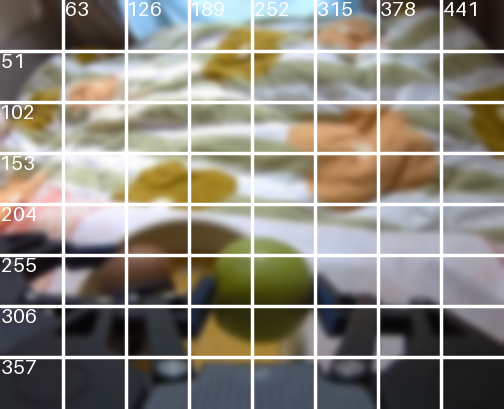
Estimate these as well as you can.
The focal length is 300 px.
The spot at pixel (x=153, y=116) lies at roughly 75.0 cm from the camera.
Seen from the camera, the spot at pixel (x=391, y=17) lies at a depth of 80.4 cm.
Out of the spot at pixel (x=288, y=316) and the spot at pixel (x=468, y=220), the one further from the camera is the spot at pixel (x=468, y=220).
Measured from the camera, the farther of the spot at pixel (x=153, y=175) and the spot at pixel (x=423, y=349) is the spot at pixel (x=153, y=175).
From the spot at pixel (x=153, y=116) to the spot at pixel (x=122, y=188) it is 23.2 cm.
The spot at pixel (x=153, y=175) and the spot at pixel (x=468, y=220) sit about 62.2 cm from each other.
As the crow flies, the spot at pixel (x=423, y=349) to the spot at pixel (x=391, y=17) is 110.2 cm.
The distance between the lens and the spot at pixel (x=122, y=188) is 63.7 cm.
